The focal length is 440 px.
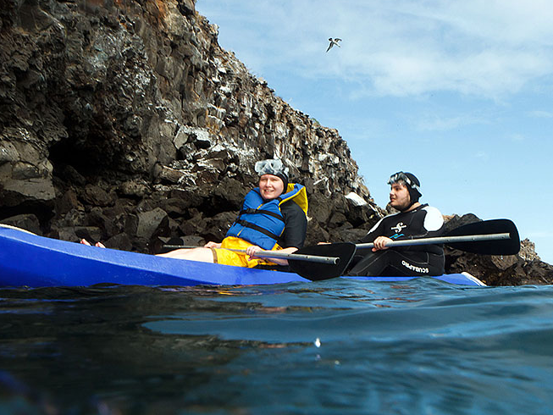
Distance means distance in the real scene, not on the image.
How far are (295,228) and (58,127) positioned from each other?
8805 mm

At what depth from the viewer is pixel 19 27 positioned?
10.5 meters

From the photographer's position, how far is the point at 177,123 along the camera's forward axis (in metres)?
15.9

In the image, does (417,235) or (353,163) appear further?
(353,163)

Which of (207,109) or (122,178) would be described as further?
(207,109)

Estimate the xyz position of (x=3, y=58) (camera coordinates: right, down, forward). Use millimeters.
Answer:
(-5827, -3216, 10089)

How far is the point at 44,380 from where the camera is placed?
3.83ft

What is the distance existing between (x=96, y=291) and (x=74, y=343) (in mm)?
1872

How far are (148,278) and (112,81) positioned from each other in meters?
10.3

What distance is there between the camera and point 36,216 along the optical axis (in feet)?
31.8

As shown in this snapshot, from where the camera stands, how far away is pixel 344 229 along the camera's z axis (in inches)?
537

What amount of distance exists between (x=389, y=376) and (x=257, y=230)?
371cm

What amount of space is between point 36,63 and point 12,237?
8.46m

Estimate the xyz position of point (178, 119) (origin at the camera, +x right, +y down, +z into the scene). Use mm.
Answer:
(-3504, -3163, 16338)

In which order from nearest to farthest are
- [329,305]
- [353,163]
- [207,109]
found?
[329,305]
[207,109]
[353,163]

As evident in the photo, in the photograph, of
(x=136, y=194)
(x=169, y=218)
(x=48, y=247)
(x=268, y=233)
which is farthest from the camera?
(x=136, y=194)

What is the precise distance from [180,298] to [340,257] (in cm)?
220

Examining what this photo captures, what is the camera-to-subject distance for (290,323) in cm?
207

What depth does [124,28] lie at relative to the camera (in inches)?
523

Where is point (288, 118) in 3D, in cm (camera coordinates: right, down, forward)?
(89, -628, 3141)

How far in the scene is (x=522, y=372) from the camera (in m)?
1.34

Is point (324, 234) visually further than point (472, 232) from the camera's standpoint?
Yes

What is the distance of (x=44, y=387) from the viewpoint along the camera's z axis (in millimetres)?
1116
